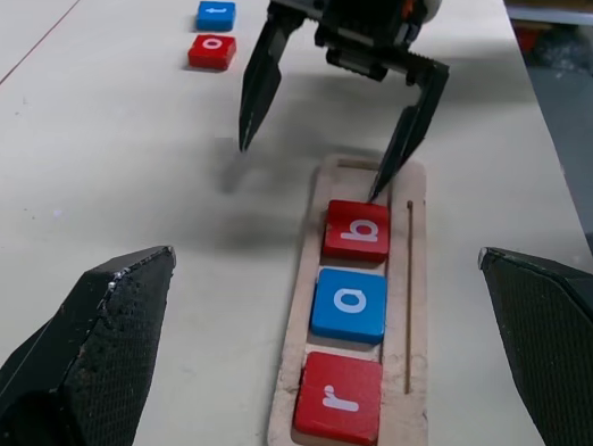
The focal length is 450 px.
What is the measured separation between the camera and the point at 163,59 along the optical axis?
344 millimetres

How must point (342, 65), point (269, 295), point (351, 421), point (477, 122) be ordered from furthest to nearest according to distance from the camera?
point (477, 122) > point (342, 65) > point (269, 295) > point (351, 421)

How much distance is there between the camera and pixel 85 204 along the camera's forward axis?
247 mm

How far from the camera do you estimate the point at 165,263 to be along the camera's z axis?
9.8 centimetres

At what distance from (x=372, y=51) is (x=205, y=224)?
0.417ft

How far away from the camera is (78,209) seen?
0.243 metres

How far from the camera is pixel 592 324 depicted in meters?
0.067

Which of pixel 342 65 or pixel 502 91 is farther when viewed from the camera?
pixel 502 91

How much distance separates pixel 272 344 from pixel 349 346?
34 mm

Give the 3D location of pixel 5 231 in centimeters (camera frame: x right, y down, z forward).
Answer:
(-15.6, 0.5, 23.4)

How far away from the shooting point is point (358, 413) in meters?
0.171

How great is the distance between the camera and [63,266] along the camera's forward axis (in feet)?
0.721

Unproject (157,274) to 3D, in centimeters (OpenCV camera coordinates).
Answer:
(-2.9, 1.1, 9.2)

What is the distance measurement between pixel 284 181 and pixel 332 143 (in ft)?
0.146

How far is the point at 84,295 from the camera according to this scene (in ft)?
0.231

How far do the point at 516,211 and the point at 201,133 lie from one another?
19.3 centimetres

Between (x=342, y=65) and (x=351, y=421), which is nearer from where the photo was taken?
(x=351, y=421)

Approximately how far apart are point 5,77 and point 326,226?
0.905 feet

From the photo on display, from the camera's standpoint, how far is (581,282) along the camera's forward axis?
0.246 ft

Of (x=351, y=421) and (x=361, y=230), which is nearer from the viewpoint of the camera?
(x=351, y=421)

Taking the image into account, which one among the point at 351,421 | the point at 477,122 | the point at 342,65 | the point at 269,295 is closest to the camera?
the point at 351,421

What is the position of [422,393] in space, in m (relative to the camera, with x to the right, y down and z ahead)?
(0.050, 0.069, 0.180)

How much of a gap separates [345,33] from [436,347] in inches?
6.01
